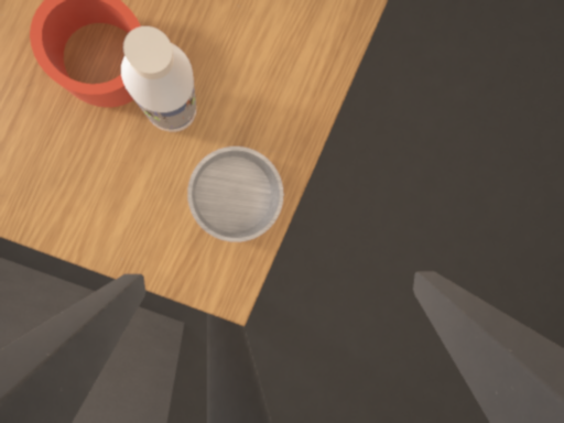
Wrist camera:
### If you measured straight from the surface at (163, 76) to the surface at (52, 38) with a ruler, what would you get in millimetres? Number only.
169

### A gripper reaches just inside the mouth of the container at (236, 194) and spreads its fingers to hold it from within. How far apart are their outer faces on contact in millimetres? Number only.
89

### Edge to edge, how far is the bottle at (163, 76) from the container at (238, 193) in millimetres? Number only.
40

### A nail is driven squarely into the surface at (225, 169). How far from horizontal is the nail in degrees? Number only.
90

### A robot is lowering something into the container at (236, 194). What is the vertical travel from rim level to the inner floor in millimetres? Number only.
37

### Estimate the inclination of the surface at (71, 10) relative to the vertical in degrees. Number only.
0

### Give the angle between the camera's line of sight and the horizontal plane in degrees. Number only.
78

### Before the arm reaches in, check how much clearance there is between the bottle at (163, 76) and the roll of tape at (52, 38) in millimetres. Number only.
5

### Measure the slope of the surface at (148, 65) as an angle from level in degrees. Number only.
0

